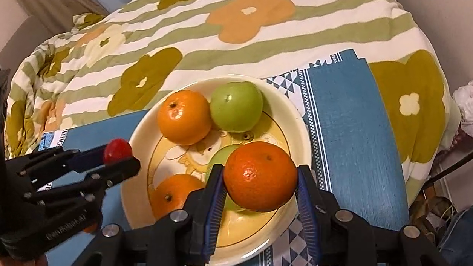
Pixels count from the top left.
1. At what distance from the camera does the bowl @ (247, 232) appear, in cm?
around 18.4 cm
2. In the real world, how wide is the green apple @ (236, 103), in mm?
around 51 mm
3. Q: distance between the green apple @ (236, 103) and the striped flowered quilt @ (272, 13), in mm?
around 547 mm
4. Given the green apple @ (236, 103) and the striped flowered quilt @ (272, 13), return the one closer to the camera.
the green apple
